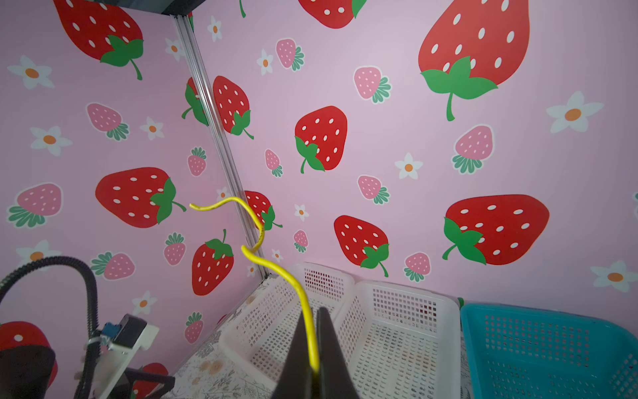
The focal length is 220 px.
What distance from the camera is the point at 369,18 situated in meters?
0.482

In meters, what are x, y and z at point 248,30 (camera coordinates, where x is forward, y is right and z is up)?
(0.645, -0.193, 0.442)

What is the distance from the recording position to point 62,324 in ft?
1.704

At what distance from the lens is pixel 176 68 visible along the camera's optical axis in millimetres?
731

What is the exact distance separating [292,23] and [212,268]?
783 mm

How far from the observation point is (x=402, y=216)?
60.3 centimetres

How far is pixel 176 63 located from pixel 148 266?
607 millimetres

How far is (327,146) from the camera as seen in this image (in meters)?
0.646

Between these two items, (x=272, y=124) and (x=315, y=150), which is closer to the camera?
(x=315, y=150)

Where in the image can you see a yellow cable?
(270, 264)

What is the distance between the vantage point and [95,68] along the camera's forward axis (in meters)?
0.569

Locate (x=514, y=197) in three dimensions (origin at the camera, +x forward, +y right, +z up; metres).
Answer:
(0.459, 0.411, -0.007)

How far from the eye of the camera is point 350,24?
1.659ft

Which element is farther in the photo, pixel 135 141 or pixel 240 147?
pixel 240 147

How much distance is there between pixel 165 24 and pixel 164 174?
44.5 centimetres

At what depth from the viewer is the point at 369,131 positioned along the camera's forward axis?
56.8 centimetres

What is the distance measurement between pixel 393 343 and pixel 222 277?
630 millimetres

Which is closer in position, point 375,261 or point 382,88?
point 382,88
